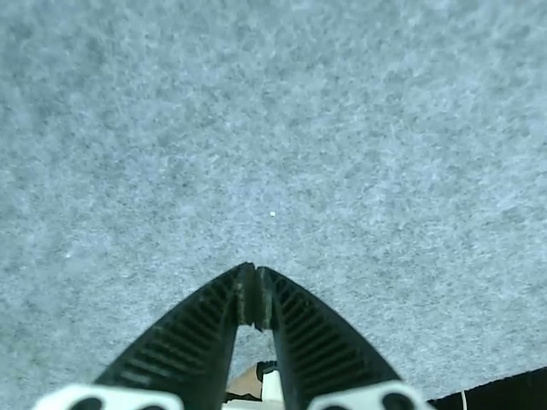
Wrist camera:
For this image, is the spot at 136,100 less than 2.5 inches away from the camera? No.
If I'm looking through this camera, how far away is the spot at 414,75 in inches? 5.0
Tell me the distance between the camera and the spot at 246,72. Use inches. 5.1
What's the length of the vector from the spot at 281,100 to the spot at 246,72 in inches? 0.6
